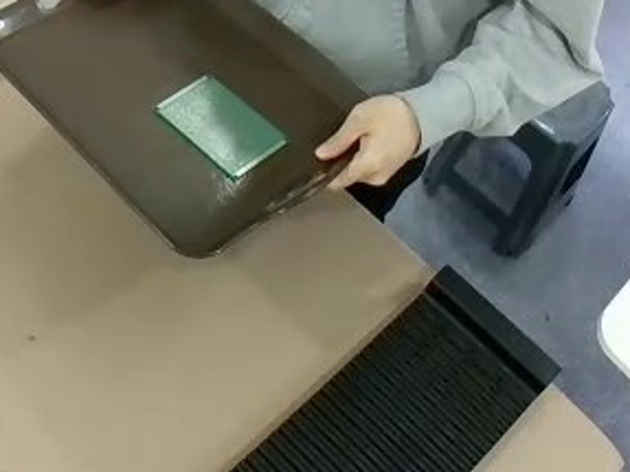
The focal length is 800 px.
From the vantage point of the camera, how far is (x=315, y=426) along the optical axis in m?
0.809

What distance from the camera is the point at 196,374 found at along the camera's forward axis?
0.842 meters

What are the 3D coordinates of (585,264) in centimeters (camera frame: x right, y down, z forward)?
(72.4, 7.0, 202.6)

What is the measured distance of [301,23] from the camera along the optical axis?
0.910 metres

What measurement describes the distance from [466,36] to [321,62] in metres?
0.185

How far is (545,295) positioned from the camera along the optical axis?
1.968m

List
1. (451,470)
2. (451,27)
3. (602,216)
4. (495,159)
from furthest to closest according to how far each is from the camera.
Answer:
(602,216) > (495,159) > (451,27) > (451,470)

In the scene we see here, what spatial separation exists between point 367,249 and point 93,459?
1.324ft

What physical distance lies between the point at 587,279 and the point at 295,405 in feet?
4.535

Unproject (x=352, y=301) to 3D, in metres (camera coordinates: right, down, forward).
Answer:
(0.044, 0.076, 0.910)

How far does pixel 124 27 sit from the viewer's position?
33.47 inches

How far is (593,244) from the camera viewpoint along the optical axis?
2.063 metres

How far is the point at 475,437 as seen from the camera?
2.695ft

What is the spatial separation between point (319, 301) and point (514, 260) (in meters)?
1.217

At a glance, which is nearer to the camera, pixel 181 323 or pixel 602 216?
pixel 181 323

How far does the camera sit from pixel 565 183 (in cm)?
196.0

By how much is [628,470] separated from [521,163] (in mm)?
789

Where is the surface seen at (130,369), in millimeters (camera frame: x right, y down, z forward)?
(-200, 146, 835)

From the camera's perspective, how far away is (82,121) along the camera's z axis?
75.9 cm

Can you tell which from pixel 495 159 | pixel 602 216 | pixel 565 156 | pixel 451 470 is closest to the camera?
pixel 451 470

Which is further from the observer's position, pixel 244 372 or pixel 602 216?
pixel 602 216

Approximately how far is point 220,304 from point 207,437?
157mm

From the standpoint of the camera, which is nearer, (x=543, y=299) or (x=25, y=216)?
(x=25, y=216)
